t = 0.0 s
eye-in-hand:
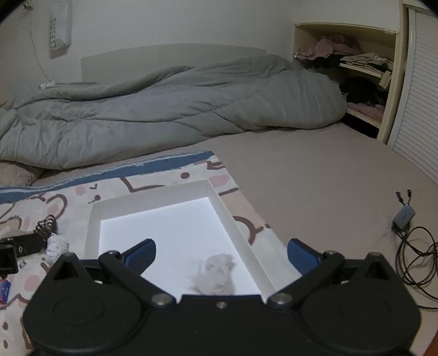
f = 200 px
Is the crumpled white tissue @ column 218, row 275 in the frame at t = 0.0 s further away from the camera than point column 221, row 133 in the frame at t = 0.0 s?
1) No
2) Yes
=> 1)
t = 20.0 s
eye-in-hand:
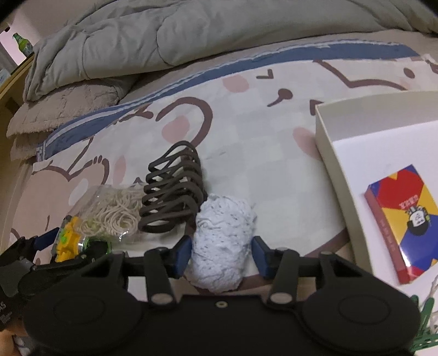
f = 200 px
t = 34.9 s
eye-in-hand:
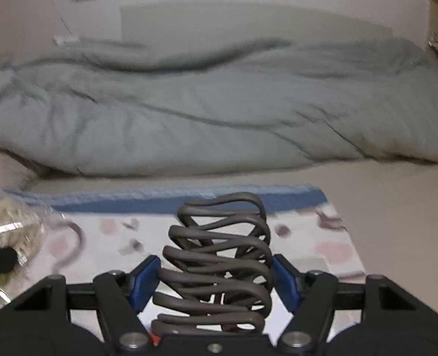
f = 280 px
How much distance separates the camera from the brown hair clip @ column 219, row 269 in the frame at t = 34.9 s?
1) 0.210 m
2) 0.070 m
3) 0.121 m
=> 3)
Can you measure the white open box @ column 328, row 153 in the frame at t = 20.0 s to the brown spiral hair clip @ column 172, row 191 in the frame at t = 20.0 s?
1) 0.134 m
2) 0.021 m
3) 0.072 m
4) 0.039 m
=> 1)
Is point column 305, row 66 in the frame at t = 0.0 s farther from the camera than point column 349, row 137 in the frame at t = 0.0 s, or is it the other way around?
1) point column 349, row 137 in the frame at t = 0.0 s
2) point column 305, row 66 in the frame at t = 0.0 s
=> 2)
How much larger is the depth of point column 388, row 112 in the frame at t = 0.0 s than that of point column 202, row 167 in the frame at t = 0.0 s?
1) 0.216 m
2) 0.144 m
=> 2)
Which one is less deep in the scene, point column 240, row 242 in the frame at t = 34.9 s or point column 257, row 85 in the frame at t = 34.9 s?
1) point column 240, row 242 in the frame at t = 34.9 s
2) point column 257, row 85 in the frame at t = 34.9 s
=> 1)
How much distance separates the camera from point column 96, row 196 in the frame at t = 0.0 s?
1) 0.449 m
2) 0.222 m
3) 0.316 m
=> 1)
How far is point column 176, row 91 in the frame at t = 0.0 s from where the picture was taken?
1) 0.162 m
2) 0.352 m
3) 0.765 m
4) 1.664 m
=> 3)
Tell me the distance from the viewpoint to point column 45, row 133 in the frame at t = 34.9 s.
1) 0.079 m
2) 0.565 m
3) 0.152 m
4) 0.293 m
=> 2)
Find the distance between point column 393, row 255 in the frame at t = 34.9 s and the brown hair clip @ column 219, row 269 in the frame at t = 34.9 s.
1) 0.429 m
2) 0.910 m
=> 1)
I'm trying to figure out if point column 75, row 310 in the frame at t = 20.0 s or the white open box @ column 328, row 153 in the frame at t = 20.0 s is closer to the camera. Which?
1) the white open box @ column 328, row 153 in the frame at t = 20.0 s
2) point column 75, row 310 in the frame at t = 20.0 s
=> 2)
